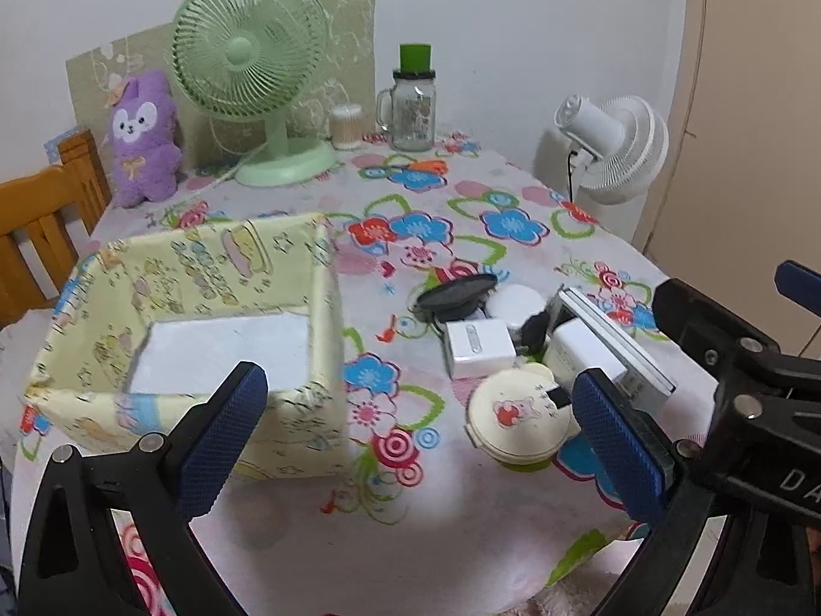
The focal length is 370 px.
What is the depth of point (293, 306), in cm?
28.9
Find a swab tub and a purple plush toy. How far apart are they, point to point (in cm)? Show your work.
Swab tub: pixel (348, 126), depth ≈ 60.7 cm
Purple plush toy: pixel (144, 135), depth ≈ 43.5 cm
Difference in the image plane ≈ 30.7 cm
Depth difference = 60.7 − 43.5 = 17.2 cm
Total distance = √(difference in the image plane² + depth difference²) = √(30.7² + 17.2²) = 35.2 cm
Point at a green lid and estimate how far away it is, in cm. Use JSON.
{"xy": [415, 59], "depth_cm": 52.8}
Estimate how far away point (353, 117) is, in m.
0.600
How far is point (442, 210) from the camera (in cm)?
45.4
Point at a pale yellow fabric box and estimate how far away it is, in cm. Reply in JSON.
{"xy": [202, 311], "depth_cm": 27.3}
